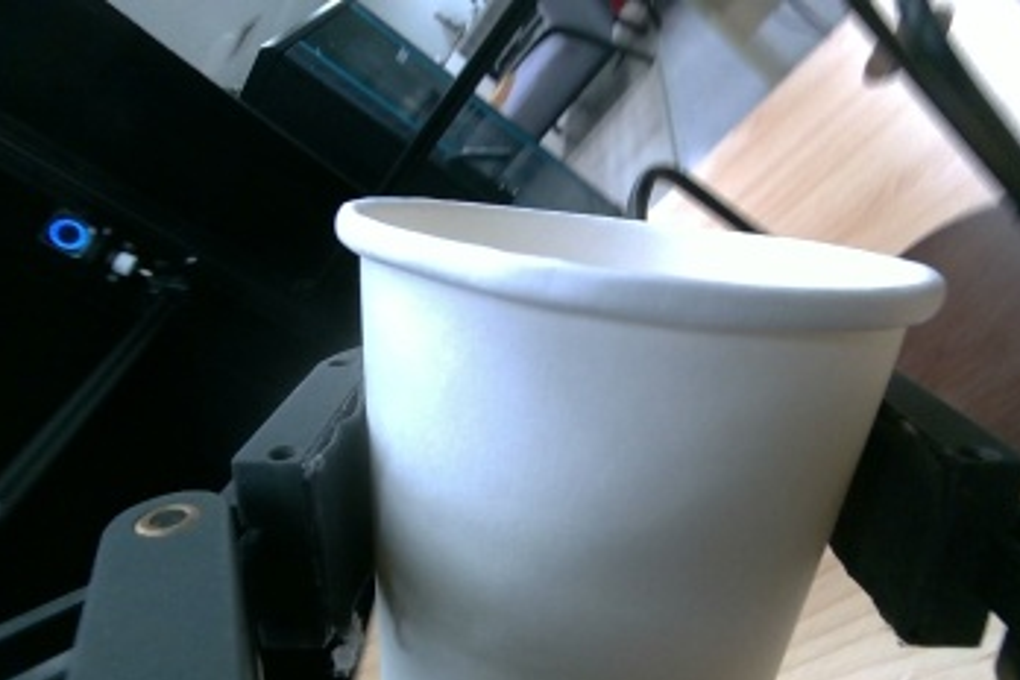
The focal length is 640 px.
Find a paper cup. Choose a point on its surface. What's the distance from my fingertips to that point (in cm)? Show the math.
Where the fingertips would meet: pixel (593, 388), depth ≈ 11.2 cm
Paper cup: pixel (614, 470), depth ≈ 5.7 cm
Ahead = object depth - fingertip depth = 5.7 - 11.2 = -5.5 cm
Right of the fingertips ≈ -0.3 cm
Down from the fingertips ≈ 0.4 cm
Distance = √(ahead² + right² + down²) = √((-5.5)² + (-0.3)² + 0.4²) = 5.5 cm
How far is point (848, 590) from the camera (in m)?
0.215
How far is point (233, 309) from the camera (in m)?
1.367
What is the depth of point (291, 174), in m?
1.277
